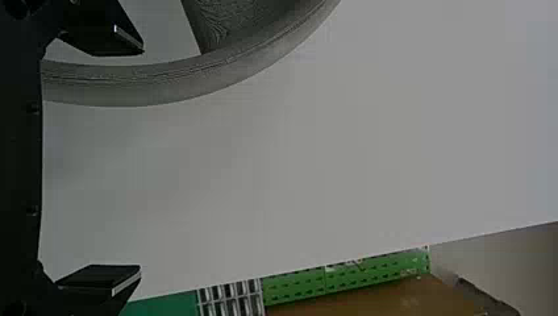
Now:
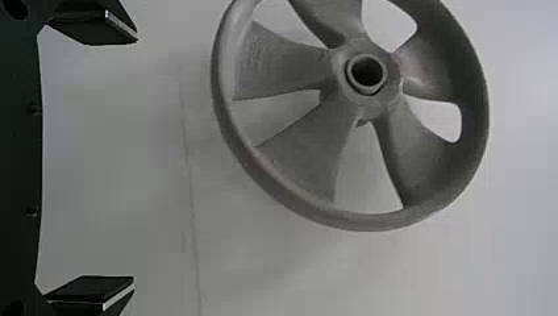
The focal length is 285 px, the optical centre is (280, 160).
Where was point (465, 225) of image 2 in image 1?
[345, 118]
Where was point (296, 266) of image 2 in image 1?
[71, 166]
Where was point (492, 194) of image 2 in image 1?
[397, 74]
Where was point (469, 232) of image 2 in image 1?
[349, 128]
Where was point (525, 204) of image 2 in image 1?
[440, 93]
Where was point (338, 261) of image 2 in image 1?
[141, 160]
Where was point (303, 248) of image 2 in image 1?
[83, 139]
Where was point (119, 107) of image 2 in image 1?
out of view
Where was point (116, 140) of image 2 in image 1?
out of view
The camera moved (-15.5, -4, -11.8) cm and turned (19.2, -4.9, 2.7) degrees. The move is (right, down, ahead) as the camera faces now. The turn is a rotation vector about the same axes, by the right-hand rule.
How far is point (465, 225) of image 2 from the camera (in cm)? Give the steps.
In image 1: (345, 118)
Lens distortion: small
With the camera's turn undone = (345, 118) rotated by (-19.2, 4.9, -2.7) degrees = (372, 211)
Shift in x = 372 - 465 = -93 px
Pixels from centre = 372 - 280 = 92 px
Depth = (focal length * move right - pixels from centre * move ahead) / shift = (285 * (-15.5) - 92 * (-11.8)) / (-93) = (-4417.5 - (-1085.6)) / (-93) = -3331.9 / (-93) = 35.8 cm
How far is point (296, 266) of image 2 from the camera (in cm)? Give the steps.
In image 1: (71, 166)
Lens distortion: small
With the camera's turn undone = (71, 166) rotated by (-19.2, 4.9, -2.7) degrees = (96, 272)
Shift in x = 96 - 296 = -200 px
Pixels from centre = 96 - 280 = -184 px
Depth = (focal length * move right - pixels from centre * move ahead) / shift = (285 * (-15.5) - (-184) * (-11.8)) / (-200) = (-4417.5 - 2171.2) / (-200) = -6588.7 / (-200) = 32.9 cm
